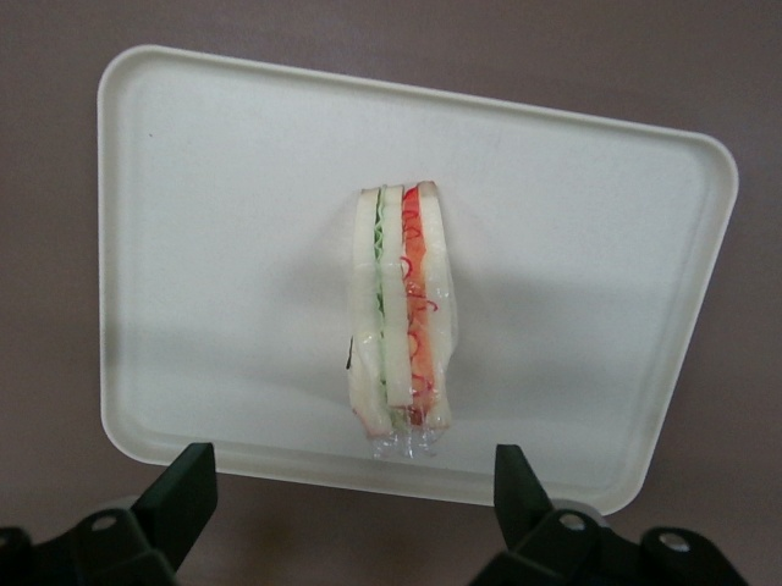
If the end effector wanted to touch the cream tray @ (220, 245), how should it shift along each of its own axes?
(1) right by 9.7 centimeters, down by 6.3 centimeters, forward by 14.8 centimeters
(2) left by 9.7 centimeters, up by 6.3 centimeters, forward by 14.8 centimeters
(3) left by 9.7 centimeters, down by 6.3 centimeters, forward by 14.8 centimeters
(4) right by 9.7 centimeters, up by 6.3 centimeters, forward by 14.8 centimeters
(2)
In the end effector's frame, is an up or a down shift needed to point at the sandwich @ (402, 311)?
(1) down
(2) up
(2)
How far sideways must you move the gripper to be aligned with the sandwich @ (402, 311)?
Right by 1.7 centimeters.
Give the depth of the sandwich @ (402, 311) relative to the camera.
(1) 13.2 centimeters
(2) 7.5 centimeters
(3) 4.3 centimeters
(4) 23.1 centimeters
(4)
